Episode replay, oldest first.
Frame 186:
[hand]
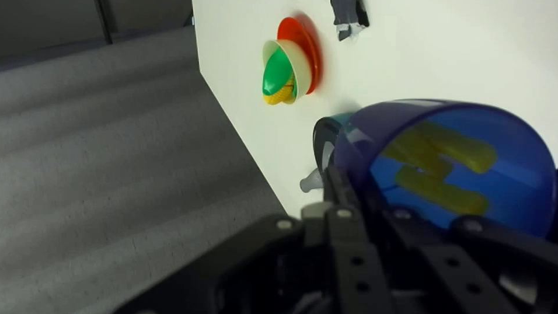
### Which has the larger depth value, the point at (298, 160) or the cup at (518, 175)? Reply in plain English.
Of the point at (298, 160) and the cup at (518, 175), the more distant from the viewpoint is the point at (298, 160).

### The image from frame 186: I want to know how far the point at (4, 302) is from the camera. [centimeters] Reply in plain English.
Relative to the camera, the point at (4, 302) sits at a depth of 113.4 cm.

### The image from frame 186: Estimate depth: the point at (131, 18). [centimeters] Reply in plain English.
The photo places the point at (131, 18) at a depth of 373.4 cm.

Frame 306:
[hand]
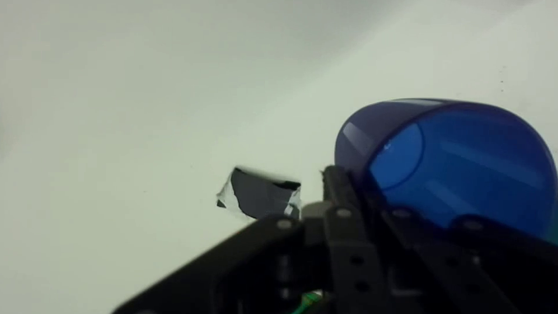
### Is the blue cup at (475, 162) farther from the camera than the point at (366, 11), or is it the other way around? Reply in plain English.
Between the blue cup at (475, 162) and the point at (366, 11), the one lying at greater depth is the point at (366, 11).

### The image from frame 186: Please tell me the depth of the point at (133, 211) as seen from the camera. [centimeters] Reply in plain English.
The camera's distance to the point at (133, 211) comes out to 134.5 cm.

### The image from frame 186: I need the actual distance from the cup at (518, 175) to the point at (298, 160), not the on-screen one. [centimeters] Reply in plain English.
distance from the cup at (518, 175) to the point at (298, 160) is roughly 52.0 cm

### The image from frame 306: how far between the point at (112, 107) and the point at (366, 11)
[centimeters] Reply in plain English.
The distance from the point at (112, 107) to the point at (366, 11) is 22.4 cm.

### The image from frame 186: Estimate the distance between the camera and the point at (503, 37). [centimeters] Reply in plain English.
In camera coordinates, the point at (503, 37) has a depth of 28.1 cm.

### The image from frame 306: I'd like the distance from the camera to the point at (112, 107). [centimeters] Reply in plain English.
The range from the camera to the point at (112, 107) is 36.6 cm.

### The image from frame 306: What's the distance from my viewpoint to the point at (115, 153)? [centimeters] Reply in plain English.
From where the picture was taken, the point at (115, 153) is about 39.9 cm away.

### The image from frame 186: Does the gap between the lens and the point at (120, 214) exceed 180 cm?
no

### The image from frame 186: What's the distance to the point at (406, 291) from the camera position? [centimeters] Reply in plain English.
The z-distance from the camera to the point at (406, 291) is 10.3 cm.

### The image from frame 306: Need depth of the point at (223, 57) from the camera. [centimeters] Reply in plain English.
The camera's distance to the point at (223, 57) comes out to 32.9 cm.

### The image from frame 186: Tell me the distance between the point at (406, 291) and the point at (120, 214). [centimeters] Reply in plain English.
The distance from the point at (406, 291) to the point at (120, 214) is 134.6 cm.

